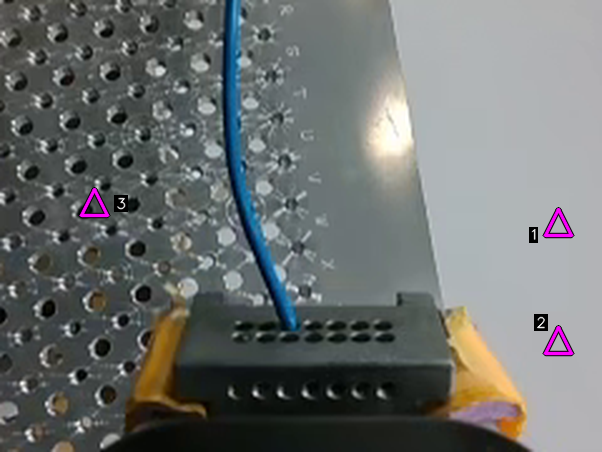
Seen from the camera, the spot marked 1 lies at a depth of 0.37 m.
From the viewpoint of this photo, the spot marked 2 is 0.36 m away.
